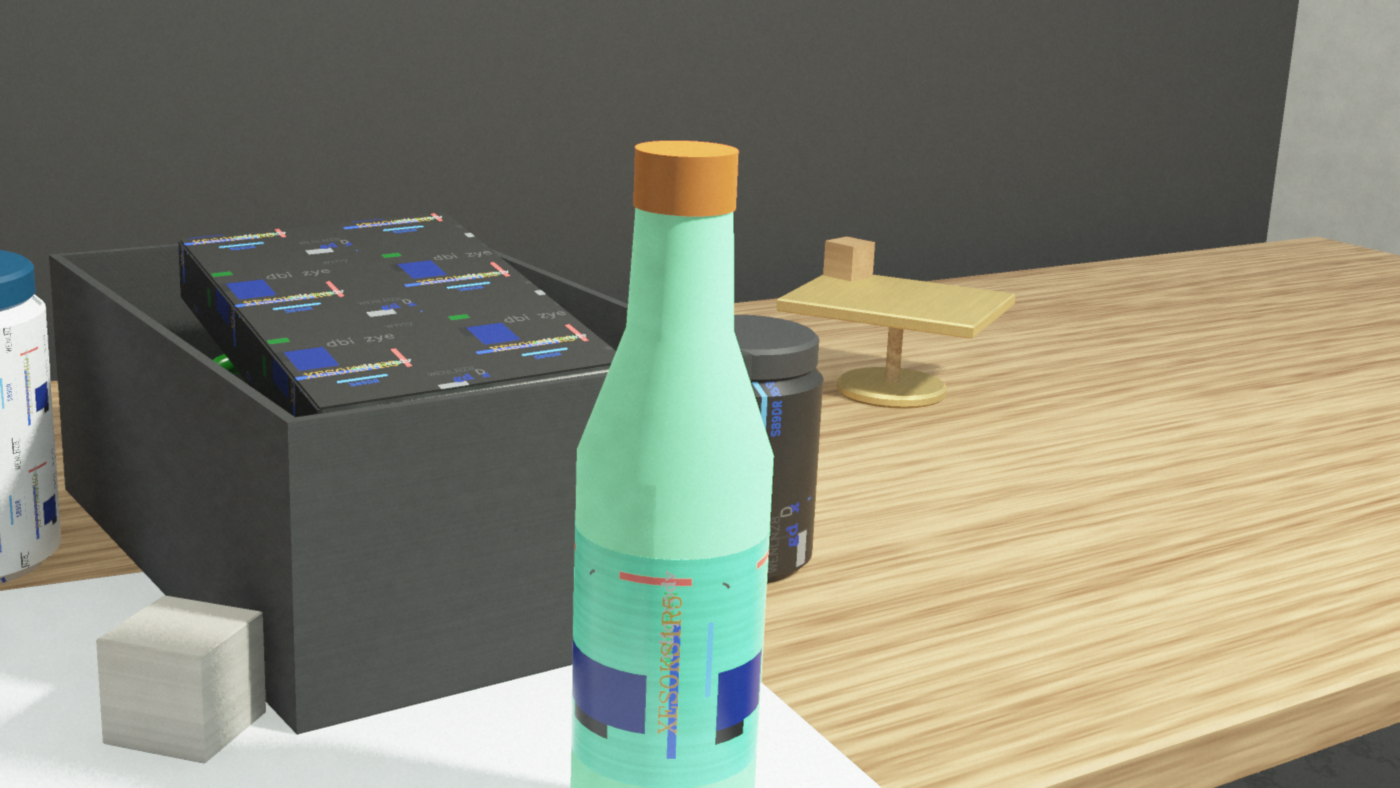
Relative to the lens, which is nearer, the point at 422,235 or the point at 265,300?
the point at 265,300

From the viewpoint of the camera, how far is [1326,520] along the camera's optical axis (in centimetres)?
90.0

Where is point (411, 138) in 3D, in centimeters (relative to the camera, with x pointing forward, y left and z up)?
(120.4, 20.0, 17.8)

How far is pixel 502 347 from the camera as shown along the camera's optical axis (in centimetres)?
71.4

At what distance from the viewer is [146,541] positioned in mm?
762

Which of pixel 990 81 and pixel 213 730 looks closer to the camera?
pixel 213 730

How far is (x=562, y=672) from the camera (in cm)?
69.2

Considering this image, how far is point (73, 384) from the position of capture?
82.8 centimetres

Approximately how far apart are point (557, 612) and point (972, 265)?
2.976 feet

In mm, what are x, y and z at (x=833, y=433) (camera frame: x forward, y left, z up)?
(1008, -78, -23)

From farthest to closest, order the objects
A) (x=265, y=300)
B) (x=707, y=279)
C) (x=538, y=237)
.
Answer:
(x=538, y=237) → (x=265, y=300) → (x=707, y=279)

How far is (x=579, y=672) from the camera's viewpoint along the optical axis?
0.536 m

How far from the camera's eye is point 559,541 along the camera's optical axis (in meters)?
0.679

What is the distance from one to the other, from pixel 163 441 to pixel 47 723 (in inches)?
5.27

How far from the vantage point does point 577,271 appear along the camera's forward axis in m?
1.305

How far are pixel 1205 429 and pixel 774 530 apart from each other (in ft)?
1.263

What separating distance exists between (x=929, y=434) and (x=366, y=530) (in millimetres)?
463
